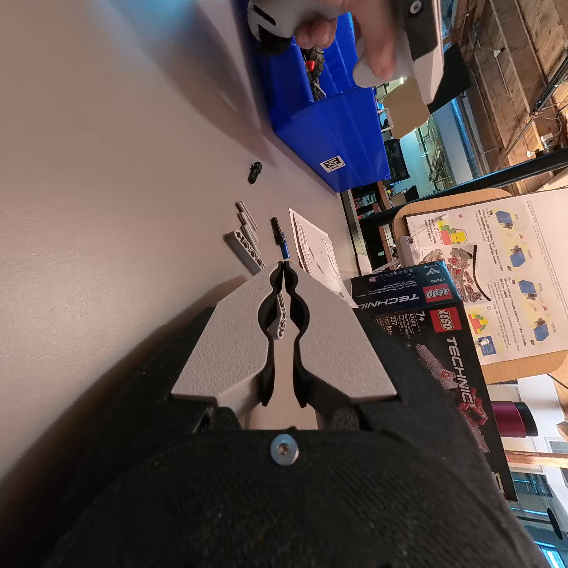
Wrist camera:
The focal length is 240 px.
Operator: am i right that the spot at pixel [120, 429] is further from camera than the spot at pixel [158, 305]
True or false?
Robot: False.
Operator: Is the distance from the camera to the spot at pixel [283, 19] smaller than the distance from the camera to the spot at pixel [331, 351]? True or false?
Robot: False.
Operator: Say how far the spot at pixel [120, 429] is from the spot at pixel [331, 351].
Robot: ~0.059 m.
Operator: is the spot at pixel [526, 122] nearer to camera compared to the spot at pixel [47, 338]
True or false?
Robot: False.
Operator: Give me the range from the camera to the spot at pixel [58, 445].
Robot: ~0.066 m.
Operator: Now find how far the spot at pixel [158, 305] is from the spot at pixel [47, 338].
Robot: ~0.036 m.
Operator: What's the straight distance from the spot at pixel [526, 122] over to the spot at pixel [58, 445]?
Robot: ~6.415 m.
